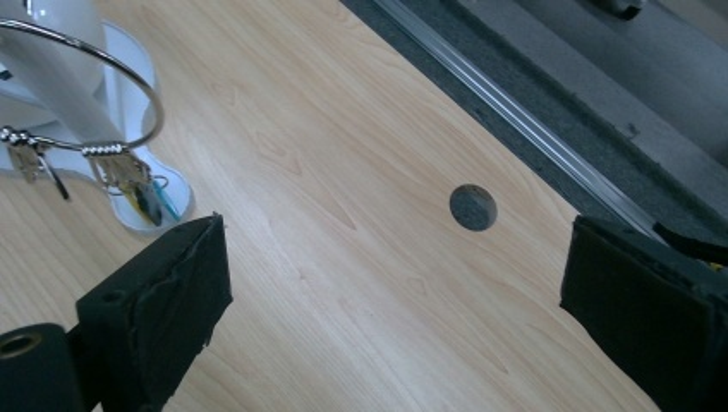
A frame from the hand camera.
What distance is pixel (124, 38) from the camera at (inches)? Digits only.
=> 14
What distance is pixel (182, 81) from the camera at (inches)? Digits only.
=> 14
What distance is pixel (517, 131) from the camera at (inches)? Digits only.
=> 49
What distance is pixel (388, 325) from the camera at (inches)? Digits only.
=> 12
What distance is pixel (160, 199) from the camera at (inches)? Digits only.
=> 12
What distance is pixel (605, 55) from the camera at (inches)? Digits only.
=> 58
